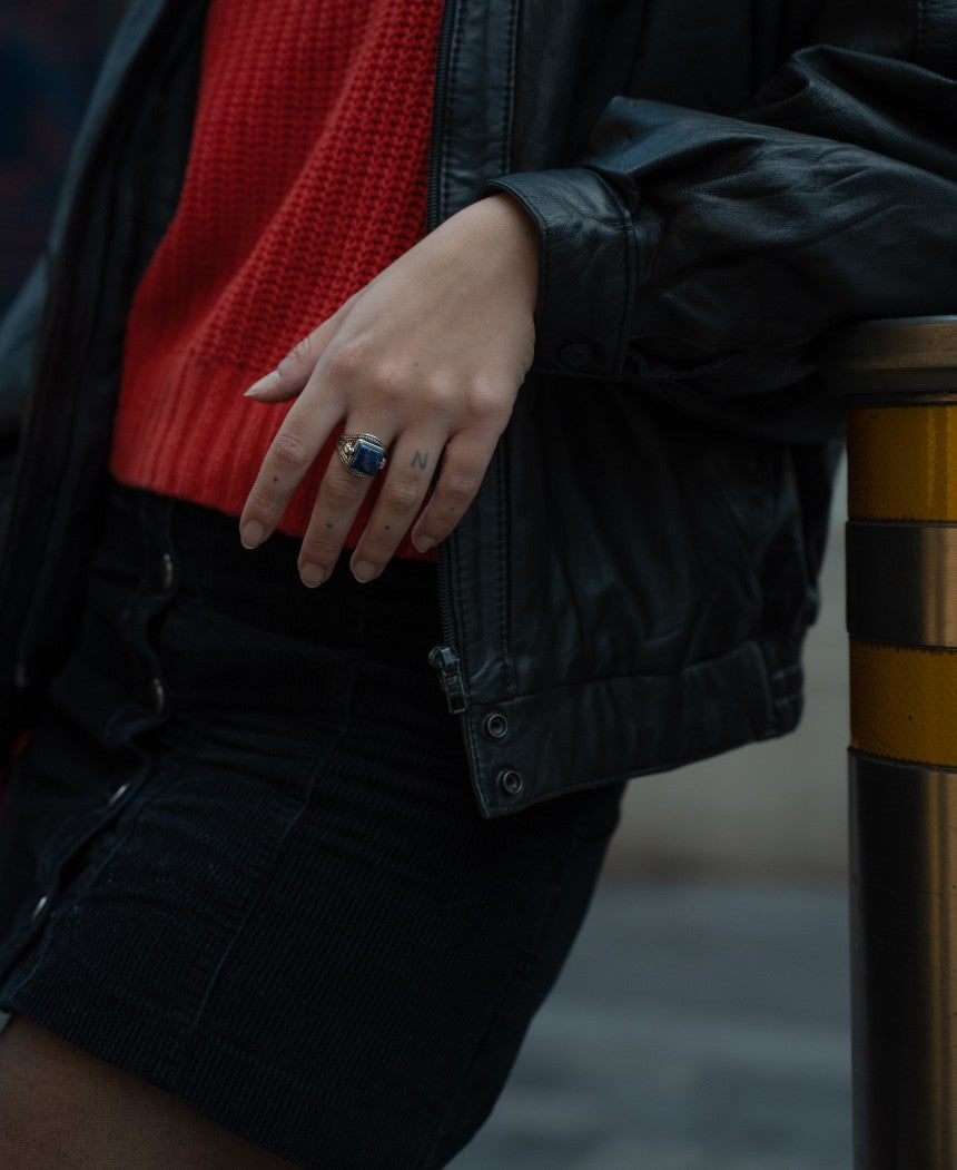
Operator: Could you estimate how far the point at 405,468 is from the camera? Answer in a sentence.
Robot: I'd say 0.920 m.
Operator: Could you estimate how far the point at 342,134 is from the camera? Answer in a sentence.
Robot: I'd say 1.057 m.
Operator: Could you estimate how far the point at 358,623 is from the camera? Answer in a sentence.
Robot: I'd say 1.048 m.
